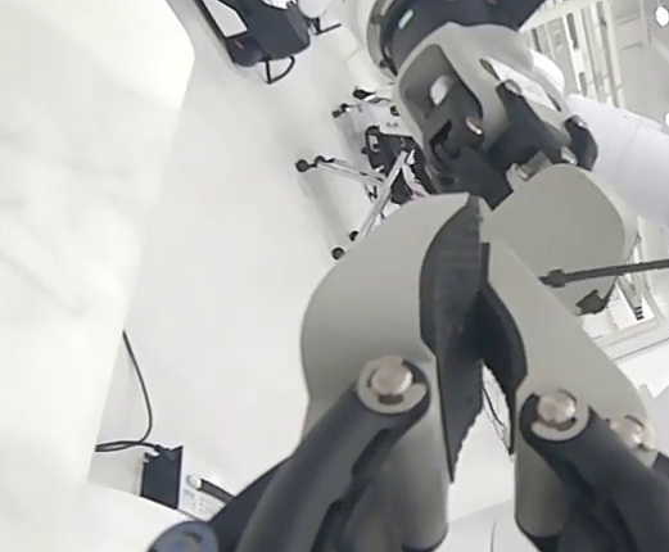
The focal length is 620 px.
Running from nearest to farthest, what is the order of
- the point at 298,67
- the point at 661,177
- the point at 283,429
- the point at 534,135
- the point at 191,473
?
the point at 534,135 < the point at 661,177 < the point at 191,473 < the point at 283,429 < the point at 298,67

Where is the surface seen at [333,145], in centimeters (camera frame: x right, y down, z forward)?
(-0.4, -79.9, 380.6)

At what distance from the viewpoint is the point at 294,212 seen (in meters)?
2.862

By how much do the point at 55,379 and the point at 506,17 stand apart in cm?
29.7

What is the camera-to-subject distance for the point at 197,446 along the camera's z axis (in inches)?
64.54

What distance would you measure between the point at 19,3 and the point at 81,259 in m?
0.184

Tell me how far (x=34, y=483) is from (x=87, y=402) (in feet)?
0.202

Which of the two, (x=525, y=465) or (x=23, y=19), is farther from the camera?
(x=23, y=19)

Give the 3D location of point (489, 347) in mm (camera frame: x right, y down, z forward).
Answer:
(28, 13, 110)

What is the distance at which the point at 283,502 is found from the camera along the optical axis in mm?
79

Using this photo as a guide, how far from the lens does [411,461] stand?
3.55 inches

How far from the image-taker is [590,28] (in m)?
5.502

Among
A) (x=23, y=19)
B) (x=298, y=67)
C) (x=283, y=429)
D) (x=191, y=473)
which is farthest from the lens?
(x=298, y=67)

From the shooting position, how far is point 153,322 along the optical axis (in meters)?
1.670

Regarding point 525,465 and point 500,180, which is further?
point 500,180

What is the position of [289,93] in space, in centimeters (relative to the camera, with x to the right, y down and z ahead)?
(-24.0, -99.4, 340.2)

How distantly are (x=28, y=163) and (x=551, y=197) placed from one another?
330 millimetres

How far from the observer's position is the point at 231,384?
1899mm

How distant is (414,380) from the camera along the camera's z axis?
0.299 feet

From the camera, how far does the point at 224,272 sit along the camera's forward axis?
2.106 metres

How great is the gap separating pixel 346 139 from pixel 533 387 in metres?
4.100

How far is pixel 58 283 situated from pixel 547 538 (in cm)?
35.6

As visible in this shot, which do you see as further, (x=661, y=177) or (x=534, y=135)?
(x=661, y=177)
